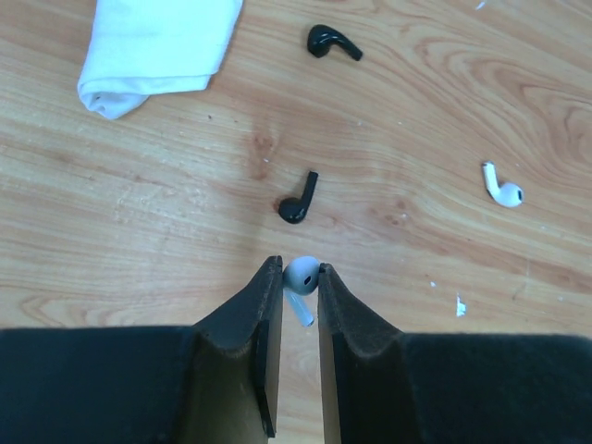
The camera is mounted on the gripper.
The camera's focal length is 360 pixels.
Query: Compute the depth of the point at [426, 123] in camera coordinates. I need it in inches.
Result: Approximately 8.7 inches.
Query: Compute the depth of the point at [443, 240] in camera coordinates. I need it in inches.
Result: Approximately 9.2 inches.
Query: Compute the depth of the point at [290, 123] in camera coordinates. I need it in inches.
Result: Approximately 8.1 inches.
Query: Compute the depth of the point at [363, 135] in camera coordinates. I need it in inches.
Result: Approximately 8.4 inches.
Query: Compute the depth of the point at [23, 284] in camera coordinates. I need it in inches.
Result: Approximately 7.5 inches.
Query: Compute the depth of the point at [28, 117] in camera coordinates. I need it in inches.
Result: Approximately 7.1 inches.
